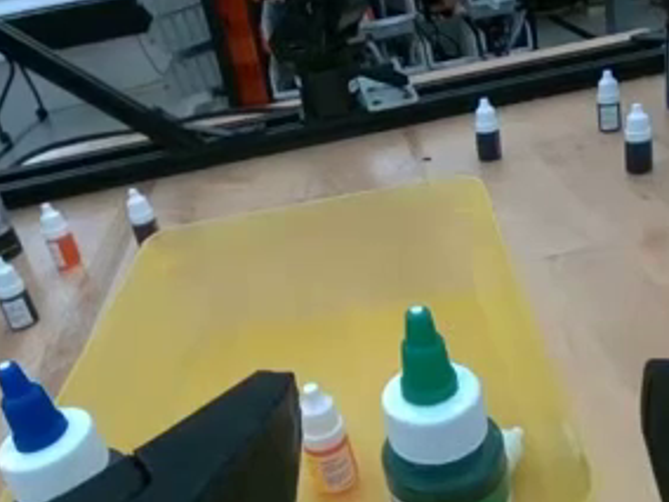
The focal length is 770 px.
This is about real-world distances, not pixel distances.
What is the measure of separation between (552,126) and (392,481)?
498 mm

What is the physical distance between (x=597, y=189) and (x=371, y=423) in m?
0.261

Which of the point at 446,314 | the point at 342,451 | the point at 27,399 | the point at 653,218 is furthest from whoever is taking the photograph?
the point at 653,218

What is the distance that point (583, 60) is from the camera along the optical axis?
2.406 ft

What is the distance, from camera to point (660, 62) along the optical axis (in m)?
0.700

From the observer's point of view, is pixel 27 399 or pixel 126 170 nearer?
pixel 27 399

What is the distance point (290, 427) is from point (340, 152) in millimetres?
607

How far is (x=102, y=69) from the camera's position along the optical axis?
3.671 meters

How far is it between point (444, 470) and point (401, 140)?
1.690ft

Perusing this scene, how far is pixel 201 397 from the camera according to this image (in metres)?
0.397

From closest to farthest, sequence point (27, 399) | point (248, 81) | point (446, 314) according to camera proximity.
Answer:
point (27, 399) < point (446, 314) < point (248, 81)

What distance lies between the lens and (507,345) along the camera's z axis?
365 millimetres

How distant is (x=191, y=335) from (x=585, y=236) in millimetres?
241

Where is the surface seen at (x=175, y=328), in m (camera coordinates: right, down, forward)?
(-0.085, 0.042, 0.424)

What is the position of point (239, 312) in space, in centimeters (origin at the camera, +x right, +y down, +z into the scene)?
(-5.3, 3.5, 44.3)

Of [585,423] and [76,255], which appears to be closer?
[585,423]

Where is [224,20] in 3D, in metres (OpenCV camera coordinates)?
(-0.316, -0.677, 2.283)

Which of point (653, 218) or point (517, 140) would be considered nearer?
point (653, 218)

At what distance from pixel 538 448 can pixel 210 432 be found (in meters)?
0.248

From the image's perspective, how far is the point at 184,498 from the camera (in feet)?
0.217

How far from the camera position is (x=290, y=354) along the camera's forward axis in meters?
0.415

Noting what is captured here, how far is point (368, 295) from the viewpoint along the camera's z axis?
1.442 ft

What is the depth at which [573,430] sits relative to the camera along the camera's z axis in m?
0.212
